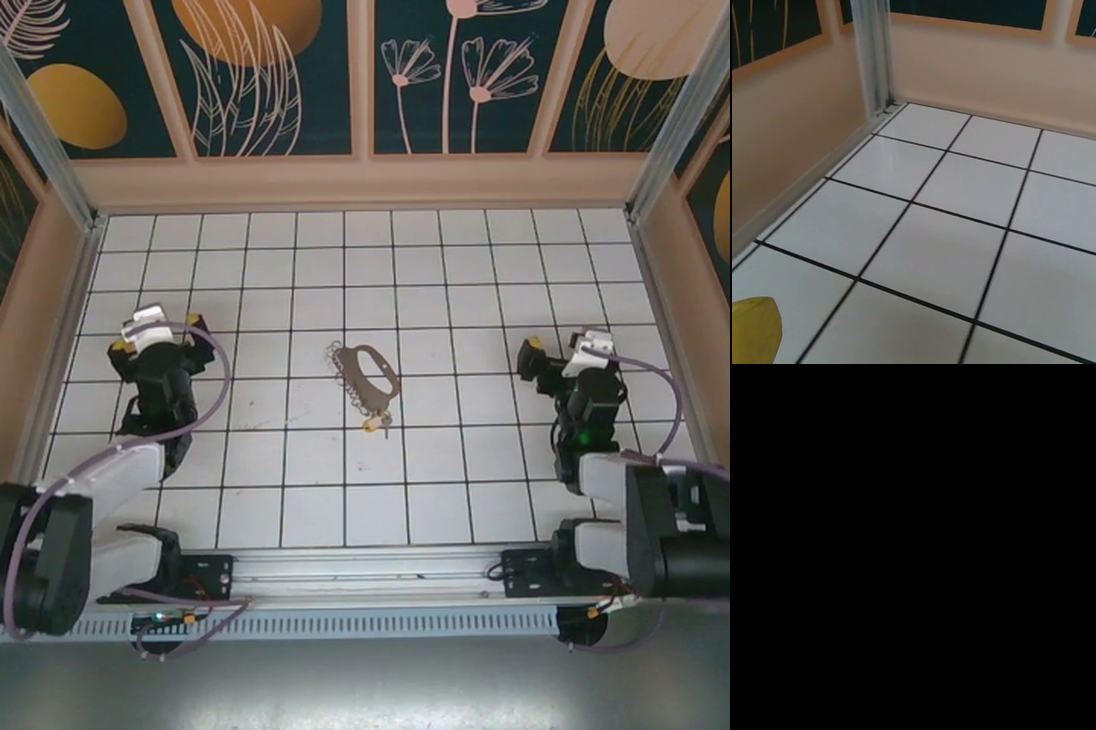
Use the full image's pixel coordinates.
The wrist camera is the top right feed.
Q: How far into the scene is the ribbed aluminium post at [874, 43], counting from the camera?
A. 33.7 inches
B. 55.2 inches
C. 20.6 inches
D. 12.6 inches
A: C
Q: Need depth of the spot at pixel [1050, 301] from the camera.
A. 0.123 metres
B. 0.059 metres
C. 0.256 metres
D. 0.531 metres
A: C
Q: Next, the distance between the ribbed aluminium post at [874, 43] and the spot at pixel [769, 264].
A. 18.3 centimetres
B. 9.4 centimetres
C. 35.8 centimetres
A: C
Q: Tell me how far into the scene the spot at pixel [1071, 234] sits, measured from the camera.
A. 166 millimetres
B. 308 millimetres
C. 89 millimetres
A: B
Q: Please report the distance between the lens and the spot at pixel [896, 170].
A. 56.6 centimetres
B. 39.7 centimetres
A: B
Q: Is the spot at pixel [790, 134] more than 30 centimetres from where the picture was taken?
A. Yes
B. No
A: A
